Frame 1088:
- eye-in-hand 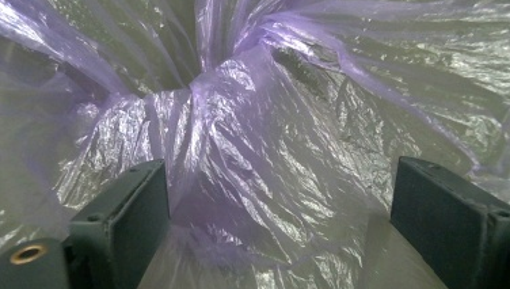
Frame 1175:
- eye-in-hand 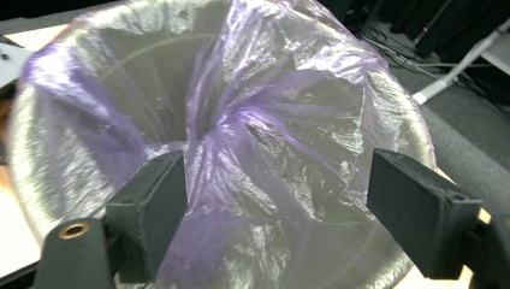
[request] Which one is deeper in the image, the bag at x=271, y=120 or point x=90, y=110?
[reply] bag at x=271, y=120
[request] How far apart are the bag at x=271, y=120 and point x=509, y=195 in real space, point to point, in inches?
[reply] 65.5
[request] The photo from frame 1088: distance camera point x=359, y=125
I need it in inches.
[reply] 5.0
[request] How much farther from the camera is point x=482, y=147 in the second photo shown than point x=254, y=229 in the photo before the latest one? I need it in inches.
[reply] 51.4
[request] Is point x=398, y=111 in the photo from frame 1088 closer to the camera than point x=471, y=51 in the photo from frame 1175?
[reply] Yep
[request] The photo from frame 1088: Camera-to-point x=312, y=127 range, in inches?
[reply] 4.9
